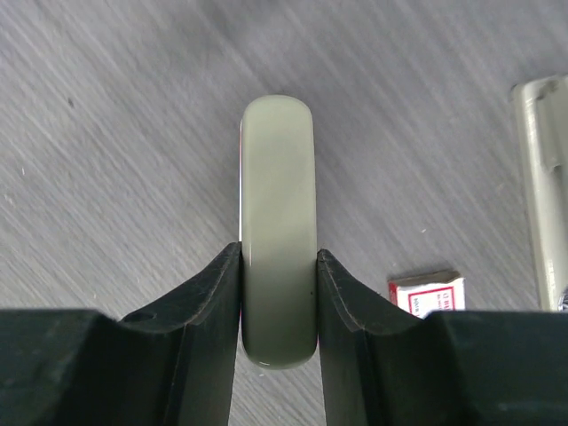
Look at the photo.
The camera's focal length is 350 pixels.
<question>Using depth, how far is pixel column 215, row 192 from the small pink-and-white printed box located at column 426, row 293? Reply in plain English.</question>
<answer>They're about 12.9cm apart.</answer>
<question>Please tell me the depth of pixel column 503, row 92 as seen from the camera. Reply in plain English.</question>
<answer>Pixel column 503, row 92 sits about 19.3cm away.</answer>
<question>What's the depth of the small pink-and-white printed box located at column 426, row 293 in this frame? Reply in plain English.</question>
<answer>Around 19.1cm.</answer>
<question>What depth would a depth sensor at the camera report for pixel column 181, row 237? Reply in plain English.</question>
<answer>I'd say 19.0cm.</answer>
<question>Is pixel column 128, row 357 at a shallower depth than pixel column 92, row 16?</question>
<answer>Yes.</answer>
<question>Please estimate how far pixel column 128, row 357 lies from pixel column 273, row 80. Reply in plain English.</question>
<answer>It's about 16.4cm.</answer>
